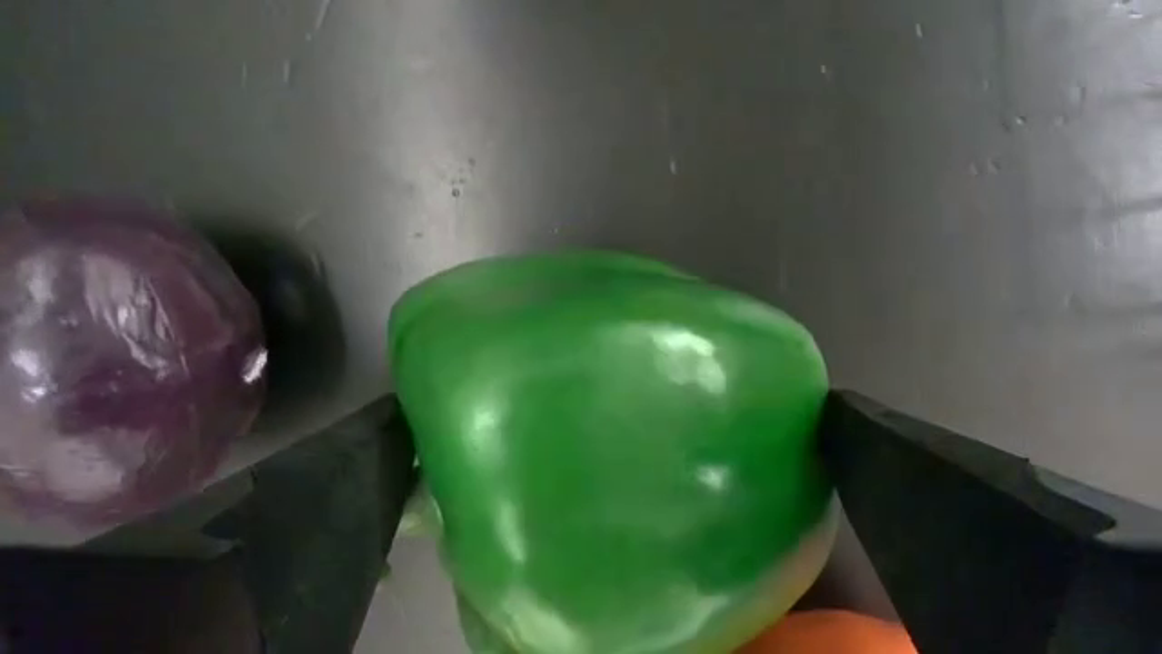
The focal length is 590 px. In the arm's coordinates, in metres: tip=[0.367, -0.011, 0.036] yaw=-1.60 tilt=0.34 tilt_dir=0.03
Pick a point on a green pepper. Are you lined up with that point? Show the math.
Green pepper: pixel (610, 387)
Spot straight below the gripper: (635, 425)
Offset right in the image ≈ -0.005 m
Offset up in the image ≈ 0.011 m
Image right, in the arm's axes = (cos(yaw), sin(yaw)) = (cos(-1.60), sin(-1.60)) = (-0.029, -1.000)
Image up, in the arm's axes = (-sin(yaw), cos(yaw)) = (1.000, -0.029)
Move = offset right · image right + offset up · image up = -0.005 · (-0.029, -1.000) + 0.011 · (1.000, -0.029) = (0.011, 0.005) m
New position = tip + move = (0.367, -0.011) + (0.011, 0.005) = (0.378, -0.006) m
Distance to move = √(0.011² + 0.005²) = 0.012 m
Lined up (within 0.02 m)? 0.012 < 0.02, so yes
